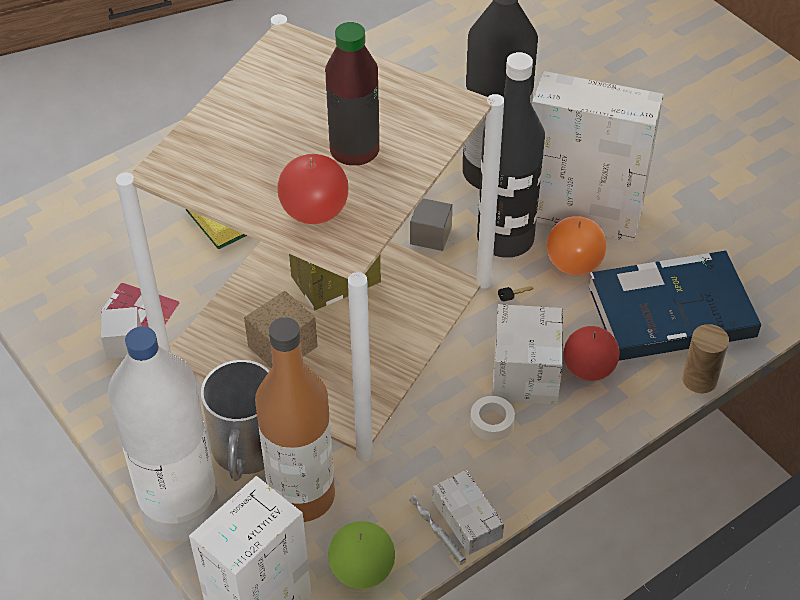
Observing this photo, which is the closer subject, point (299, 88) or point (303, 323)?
point (299, 88)

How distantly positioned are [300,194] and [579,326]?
505 millimetres

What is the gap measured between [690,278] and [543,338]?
0.815 ft

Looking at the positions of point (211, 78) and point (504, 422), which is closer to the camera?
point (504, 422)

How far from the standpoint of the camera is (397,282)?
71.06 inches

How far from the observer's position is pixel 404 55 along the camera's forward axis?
2097 mm

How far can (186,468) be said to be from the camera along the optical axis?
1.47 m

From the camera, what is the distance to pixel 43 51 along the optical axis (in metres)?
3.40

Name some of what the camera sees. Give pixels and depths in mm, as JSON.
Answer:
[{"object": "book", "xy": [672, 303], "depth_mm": 1756}, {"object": "cube", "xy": [117, 330], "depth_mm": 1708}]

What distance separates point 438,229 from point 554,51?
0.44 m

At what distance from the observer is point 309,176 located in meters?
1.40

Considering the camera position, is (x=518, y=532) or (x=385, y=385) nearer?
(x=518, y=532)

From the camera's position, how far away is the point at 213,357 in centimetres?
172.8

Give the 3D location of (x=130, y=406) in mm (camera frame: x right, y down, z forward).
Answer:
(-266, 105, 1388)

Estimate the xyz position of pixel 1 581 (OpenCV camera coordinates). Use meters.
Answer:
(-0.704, 0.498, 2.488)

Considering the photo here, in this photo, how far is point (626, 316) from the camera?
174.2 centimetres

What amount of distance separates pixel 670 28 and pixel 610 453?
2.578 feet

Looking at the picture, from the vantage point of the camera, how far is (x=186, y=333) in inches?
69.00
